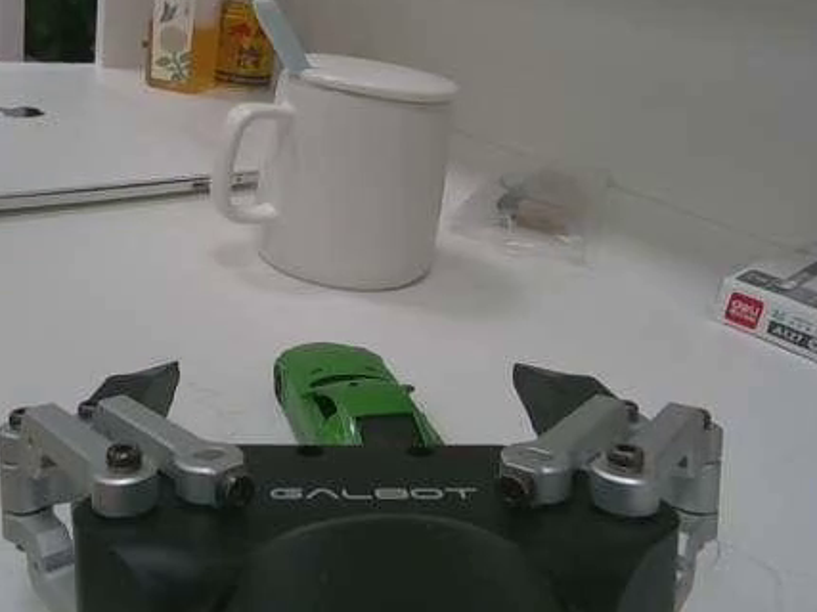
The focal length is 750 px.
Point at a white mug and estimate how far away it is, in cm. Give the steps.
Position in the image: (347, 203)
Edges: (219, 153), (442, 186)
Apparent size = sqrt((442 - 219)^2 + (186 - 153)^2) = 225 px
True size: about 10.5 cm
Depth = focal length * true size / apparent size = 750 * 10.5 / 225 = 35.0 cm
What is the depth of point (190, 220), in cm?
40.4
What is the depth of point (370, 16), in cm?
81.3
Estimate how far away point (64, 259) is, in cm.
33.9
